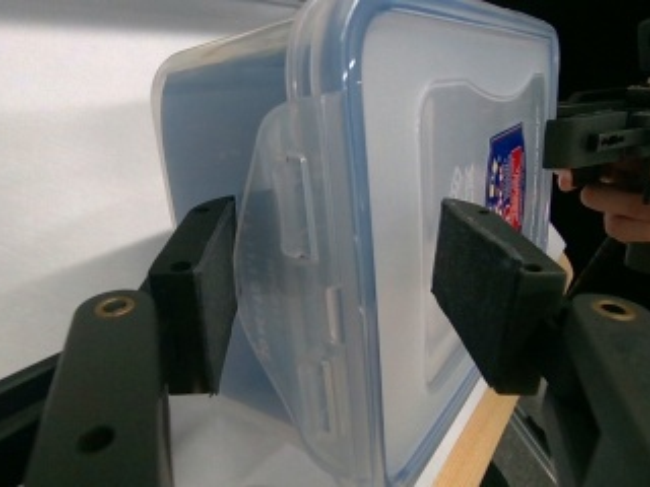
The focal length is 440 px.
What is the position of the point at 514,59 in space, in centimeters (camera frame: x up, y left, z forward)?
(8.3, -8.5, 20.1)

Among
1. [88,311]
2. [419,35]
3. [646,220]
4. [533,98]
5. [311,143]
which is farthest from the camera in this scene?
[646,220]

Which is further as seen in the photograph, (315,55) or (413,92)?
(413,92)

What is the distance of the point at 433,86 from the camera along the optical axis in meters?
0.136

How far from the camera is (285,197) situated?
10.1cm

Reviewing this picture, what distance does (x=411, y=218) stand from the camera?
132mm

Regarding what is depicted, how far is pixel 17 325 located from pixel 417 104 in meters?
0.133

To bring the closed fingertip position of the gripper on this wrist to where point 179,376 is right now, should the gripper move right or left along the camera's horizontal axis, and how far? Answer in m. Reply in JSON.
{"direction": "left", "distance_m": 0.028}

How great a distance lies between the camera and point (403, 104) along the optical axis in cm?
11.6

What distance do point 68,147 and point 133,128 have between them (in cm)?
3.1

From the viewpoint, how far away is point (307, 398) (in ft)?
0.388

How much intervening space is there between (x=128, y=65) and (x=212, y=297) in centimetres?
17.4

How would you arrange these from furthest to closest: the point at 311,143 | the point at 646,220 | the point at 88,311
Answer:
the point at 646,220
the point at 311,143
the point at 88,311

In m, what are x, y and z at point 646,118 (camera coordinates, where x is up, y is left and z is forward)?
(0.060, -0.154, 0.215)

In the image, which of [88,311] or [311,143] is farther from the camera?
[311,143]

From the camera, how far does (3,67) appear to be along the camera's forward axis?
0.553 feet

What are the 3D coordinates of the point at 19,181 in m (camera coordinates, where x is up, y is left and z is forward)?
(0.022, 0.107, 0.149)

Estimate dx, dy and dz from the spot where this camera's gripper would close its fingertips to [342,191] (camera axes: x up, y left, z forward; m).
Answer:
(0.006, -0.003, -0.015)

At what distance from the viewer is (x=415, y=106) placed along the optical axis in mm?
125

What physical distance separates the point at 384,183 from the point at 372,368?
4.5cm

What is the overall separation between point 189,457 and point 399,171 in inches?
4.22

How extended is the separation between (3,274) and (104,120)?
0.083 meters

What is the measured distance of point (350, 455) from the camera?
0.115 metres

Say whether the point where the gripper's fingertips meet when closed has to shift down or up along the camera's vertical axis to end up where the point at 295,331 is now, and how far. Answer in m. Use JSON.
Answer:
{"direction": "down", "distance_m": 0.027}

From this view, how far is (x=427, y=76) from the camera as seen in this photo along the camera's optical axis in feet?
0.425

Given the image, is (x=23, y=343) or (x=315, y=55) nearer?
(x=315, y=55)

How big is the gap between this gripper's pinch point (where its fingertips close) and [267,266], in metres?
0.019
